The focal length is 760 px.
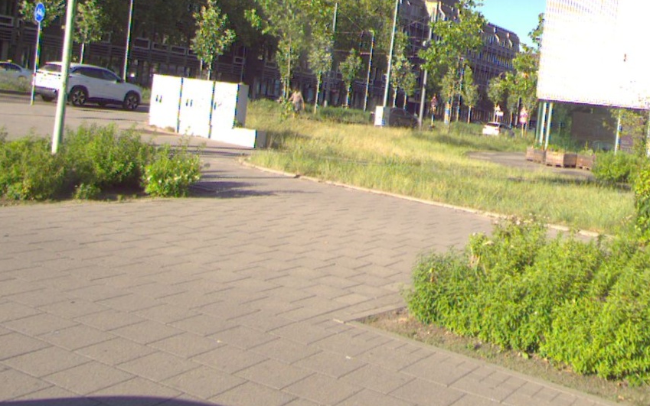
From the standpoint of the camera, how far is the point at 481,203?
34.7 feet

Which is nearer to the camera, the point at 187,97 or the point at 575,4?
the point at 187,97

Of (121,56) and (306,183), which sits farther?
(121,56)

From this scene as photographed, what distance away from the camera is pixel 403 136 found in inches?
1245

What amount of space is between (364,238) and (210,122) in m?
12.9

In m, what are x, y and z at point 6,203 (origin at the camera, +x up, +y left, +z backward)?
(0.03, 3.05, -8.17)

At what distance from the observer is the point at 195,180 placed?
9093 millimetres

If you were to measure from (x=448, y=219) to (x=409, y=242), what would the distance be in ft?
5.95

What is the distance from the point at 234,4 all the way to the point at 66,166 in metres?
74.0

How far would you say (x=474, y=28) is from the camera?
35863mm

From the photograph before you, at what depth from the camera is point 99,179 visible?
8.85 meters

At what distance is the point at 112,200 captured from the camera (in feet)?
28.7

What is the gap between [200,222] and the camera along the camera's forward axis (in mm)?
7837

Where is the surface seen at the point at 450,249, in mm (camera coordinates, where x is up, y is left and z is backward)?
(-447, -1243, -7417)

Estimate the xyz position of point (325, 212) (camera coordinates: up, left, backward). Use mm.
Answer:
(-92, -30, -9002)

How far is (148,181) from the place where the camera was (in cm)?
891

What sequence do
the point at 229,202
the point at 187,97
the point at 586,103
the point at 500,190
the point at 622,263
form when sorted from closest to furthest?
the point at 622,263
the point at 229,202
the point at 500,190
the point at 187,97
the point at 586,103

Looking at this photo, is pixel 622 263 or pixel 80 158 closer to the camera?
pixel 622 263

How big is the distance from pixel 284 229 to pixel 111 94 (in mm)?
26177

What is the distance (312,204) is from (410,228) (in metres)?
1.55

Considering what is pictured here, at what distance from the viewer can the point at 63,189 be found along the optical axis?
862 cm

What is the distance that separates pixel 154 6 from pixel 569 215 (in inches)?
2662

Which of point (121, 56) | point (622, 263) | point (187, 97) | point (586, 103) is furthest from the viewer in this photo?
point (121, 56)
